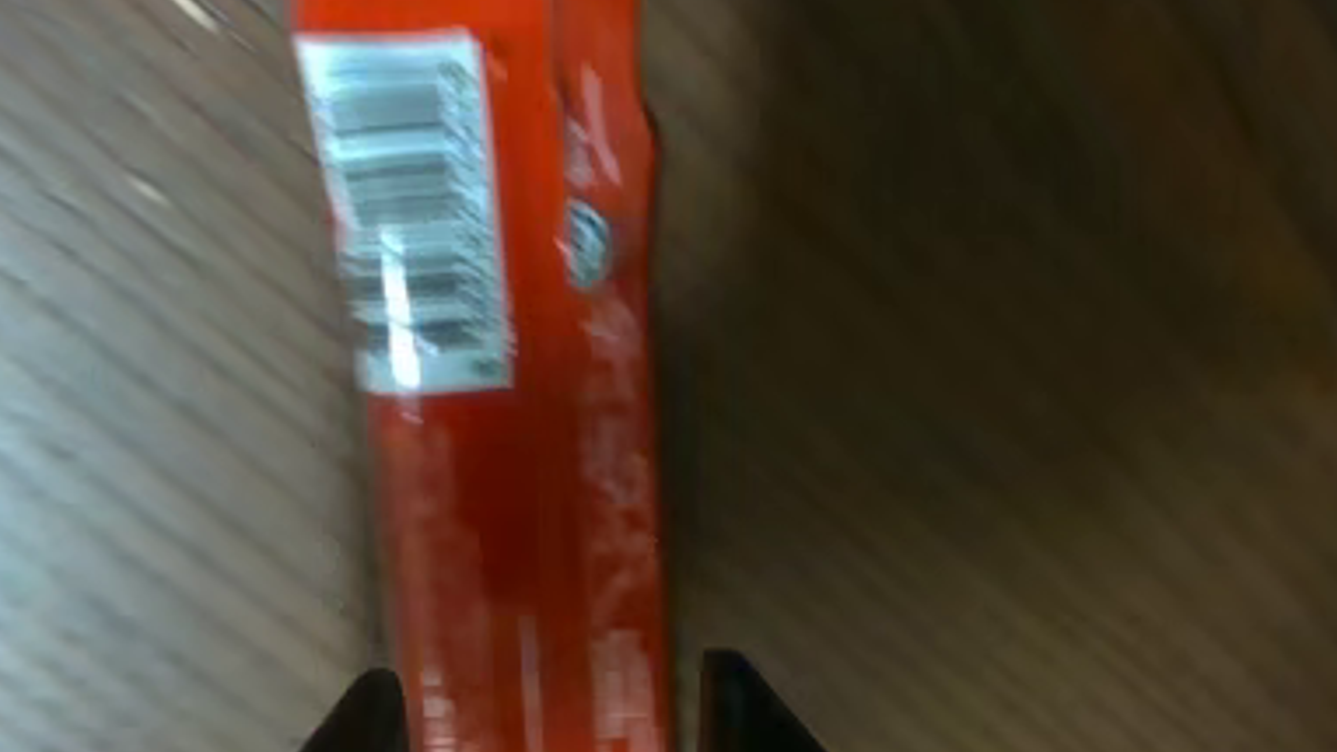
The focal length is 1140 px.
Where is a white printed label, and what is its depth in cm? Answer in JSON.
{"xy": [400, 99], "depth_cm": 9.8}
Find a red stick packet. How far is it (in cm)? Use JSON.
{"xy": [470, 50], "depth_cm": 9.8}
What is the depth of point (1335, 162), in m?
0.13
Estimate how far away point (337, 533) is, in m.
0.12
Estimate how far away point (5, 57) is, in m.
0.10
